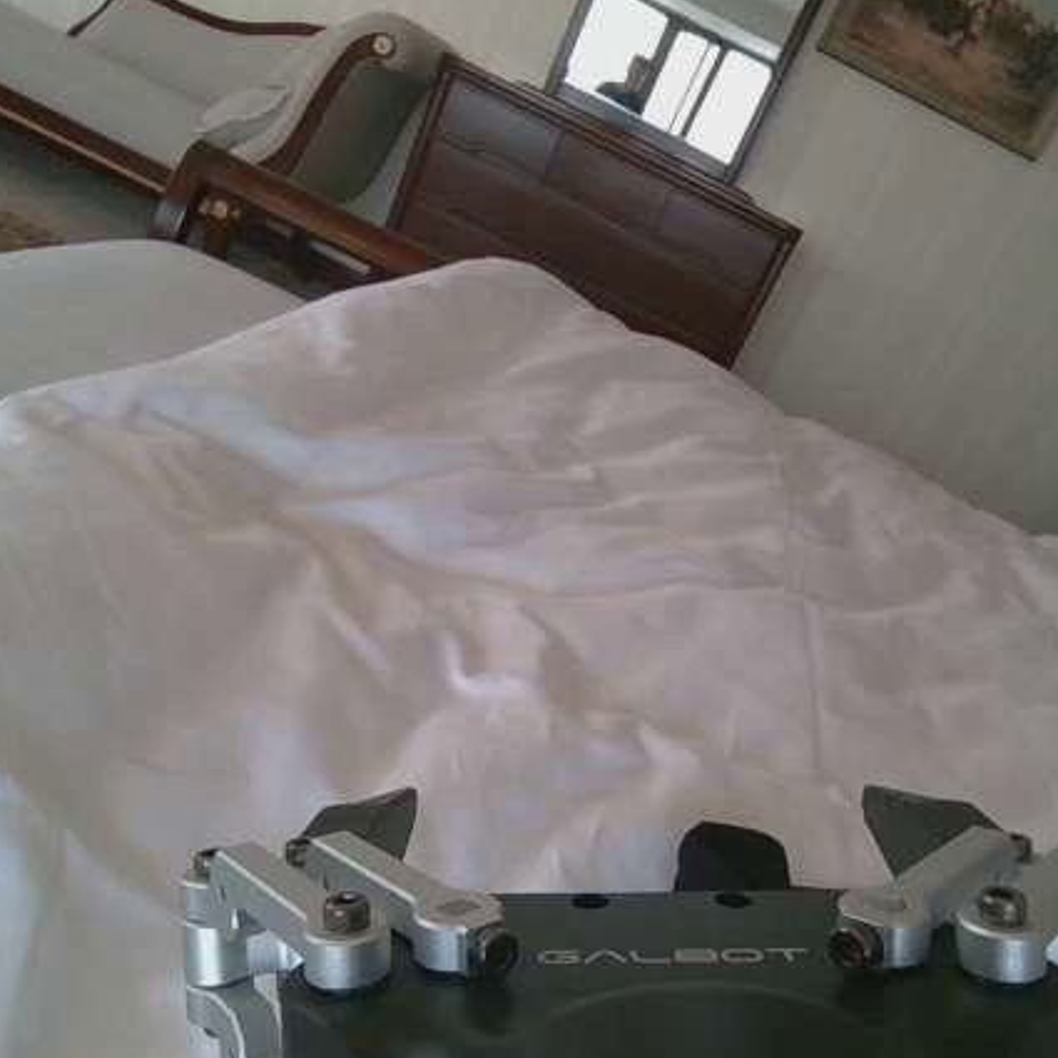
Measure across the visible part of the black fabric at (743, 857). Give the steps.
Actual size ≈ 4.5 cm
Edges: (678, 857), (785, 857)
Apparent size = 785 - 678 = 107 px
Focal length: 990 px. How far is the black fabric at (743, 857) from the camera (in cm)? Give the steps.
Depth = focal length × actual size / apparent size = 990 × 4.5 / 107 = 41.6 cm
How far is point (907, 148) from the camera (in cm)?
314.6
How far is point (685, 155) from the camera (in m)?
3.196
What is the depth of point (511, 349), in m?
1.069
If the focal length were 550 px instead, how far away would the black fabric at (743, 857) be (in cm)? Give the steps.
Depth = focal length × actual size / apparent size = 550 × 4.5 / 107 = 23.1 cm
